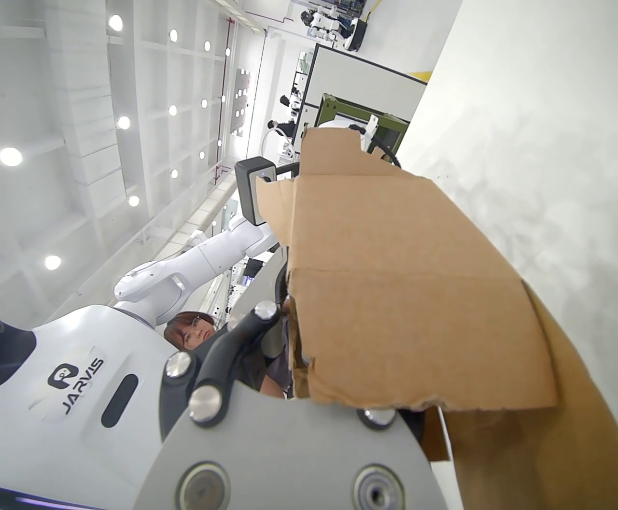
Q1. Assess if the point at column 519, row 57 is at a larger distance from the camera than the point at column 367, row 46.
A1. no

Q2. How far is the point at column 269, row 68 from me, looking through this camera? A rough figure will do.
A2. approx. 225 inches

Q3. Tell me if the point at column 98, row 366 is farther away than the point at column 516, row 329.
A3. yes

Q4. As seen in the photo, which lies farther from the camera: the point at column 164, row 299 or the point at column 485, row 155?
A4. the point at column 164, row 299

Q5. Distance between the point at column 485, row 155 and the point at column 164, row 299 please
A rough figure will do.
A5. approx. 24 inches

